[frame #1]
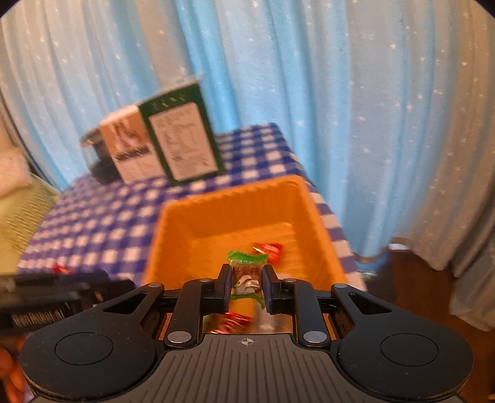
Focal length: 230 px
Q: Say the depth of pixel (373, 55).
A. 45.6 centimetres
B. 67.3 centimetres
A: A
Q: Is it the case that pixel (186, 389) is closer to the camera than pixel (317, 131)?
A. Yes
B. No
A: A
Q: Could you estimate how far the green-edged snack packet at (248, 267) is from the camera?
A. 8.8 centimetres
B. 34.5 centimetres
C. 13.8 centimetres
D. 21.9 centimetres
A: C
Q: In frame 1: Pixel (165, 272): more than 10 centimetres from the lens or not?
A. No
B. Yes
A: B
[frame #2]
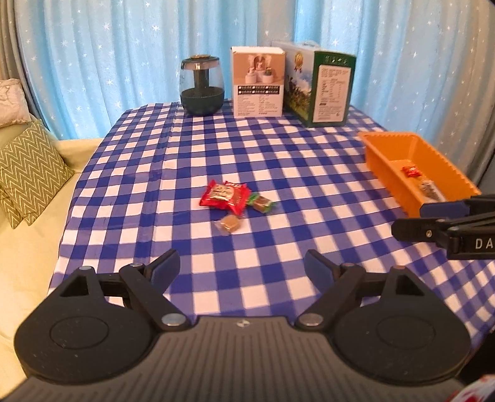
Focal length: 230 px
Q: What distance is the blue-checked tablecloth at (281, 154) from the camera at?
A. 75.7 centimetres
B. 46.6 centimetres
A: B
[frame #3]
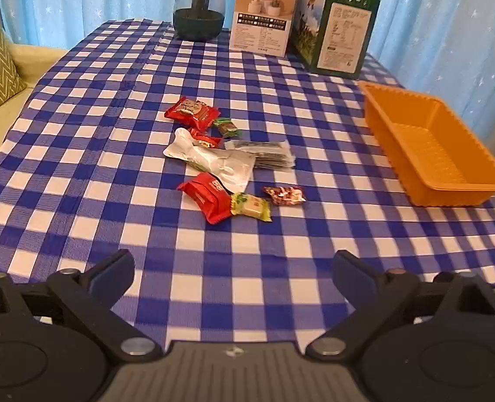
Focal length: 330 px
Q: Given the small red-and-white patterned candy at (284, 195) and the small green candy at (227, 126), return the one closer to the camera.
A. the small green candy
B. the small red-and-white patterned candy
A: B
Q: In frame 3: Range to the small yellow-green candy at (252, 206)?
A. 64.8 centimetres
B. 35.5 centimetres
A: B
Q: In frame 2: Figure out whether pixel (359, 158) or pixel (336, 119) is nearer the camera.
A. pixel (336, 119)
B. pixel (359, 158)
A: B
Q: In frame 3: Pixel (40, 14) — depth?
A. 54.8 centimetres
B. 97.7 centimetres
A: B
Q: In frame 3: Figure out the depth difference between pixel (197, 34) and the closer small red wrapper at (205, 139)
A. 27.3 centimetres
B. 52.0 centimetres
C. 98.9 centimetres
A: A
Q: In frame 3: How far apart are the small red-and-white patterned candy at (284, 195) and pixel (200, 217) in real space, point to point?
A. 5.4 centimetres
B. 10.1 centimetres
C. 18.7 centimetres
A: B
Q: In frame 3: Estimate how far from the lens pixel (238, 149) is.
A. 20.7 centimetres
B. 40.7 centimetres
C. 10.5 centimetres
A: B
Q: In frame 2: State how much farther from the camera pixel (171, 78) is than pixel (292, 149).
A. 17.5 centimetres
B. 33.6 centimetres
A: B
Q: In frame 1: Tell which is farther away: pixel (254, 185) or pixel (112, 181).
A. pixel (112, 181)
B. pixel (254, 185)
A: A
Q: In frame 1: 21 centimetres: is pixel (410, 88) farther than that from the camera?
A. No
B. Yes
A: B
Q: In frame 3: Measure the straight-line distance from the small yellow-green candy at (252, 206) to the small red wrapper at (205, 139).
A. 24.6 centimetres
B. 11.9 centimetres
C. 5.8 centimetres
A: B
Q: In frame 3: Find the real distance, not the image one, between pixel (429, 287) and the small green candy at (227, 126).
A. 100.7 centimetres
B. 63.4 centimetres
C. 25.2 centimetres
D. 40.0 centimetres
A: D
